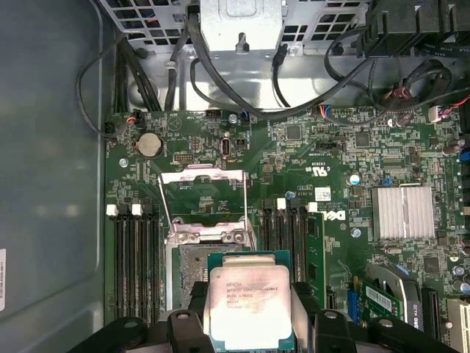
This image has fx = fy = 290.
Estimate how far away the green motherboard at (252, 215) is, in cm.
23.9
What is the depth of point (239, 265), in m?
0.161
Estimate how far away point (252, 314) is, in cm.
14.9
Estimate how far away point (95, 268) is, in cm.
23.4
